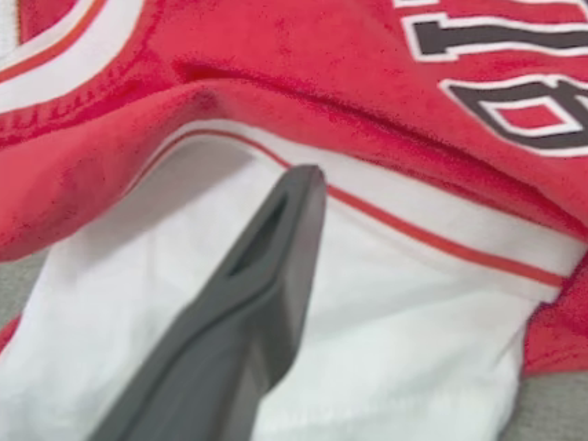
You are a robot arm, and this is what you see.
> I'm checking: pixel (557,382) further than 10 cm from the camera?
Yep
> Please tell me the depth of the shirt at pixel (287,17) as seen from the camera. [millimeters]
158 mm
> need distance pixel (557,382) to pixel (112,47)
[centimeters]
14.5 cm
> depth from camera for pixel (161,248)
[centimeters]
18.4 cm
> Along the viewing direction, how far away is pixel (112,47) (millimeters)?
174 mm
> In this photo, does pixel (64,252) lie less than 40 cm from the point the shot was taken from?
Yep
